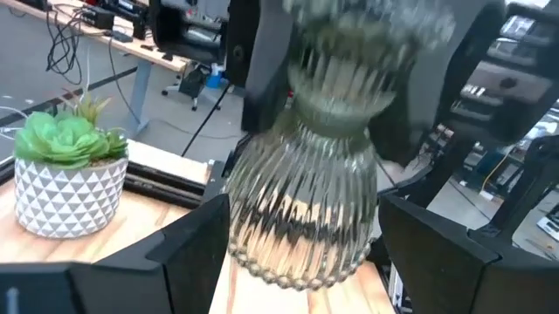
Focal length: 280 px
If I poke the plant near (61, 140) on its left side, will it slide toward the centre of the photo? yes
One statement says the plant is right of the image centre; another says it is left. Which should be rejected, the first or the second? the first
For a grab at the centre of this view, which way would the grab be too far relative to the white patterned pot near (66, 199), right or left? right
